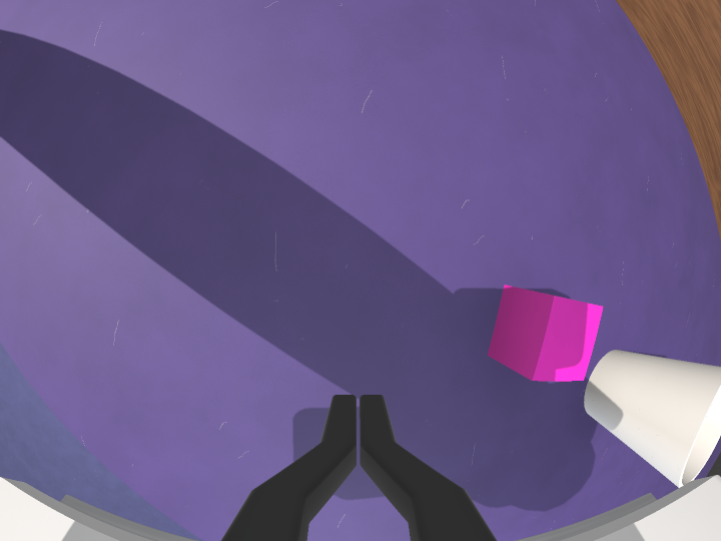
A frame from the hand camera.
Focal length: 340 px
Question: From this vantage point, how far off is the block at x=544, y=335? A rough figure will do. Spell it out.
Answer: Five inches.

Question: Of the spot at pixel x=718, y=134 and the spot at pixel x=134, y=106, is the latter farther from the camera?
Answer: No.

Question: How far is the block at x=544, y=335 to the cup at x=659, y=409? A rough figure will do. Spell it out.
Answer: Four inches.

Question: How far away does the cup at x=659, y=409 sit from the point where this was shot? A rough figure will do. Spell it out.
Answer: Five inches.

